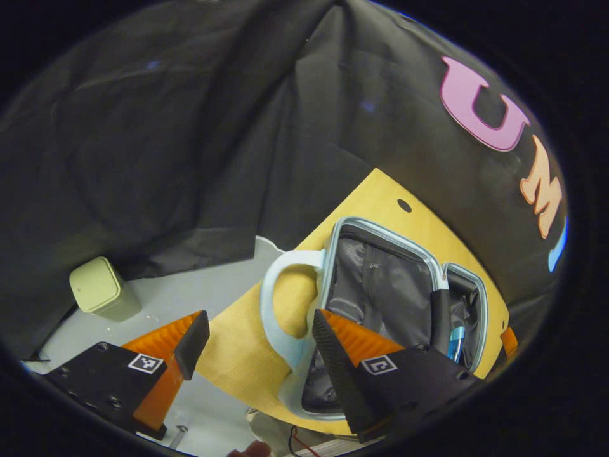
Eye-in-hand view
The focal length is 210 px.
Find which of the grey floor at <188, 292> and the pale green box at <102, 289> lies farther from the camera. Answer in JSON.
Answer:
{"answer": "grey floor"}
Find which of pixel <434, 216> and pixel <302, 337> lies farther from the camera. Answer in JSON.
Answer:
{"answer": "pixel <434, 216>"}
Find which of pixel <169, 284> and pixel <212, 102> lies farther from the camera. Answer in JSON.
Answer:
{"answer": "pixel <169, 284>"}
Find which of pixel <327, 90> and pixel <218, 99> lies farther from the camera. Answer in JSON.
Answer:
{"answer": "pixel <327, 90>"}
What's the depth to pixel <273, 173> (centimetres)? Answer in JSON.
Answer:
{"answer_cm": 78.4}
Straight-line distance, pixel <169, 284> to pixel <218, 99> (centimetres)? Answer in JSON.
Answer:
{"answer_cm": 91.3}
distance from the grey floor at <188, 292> to the pale green box at <102, 289> (centimetres)? Answer in JSON.
Answer:
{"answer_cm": 45.1}
